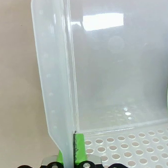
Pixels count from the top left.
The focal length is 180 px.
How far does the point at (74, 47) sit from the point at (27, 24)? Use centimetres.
6 cm
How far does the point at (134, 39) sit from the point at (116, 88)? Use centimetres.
6 cm
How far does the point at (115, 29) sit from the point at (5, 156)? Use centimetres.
22 cm
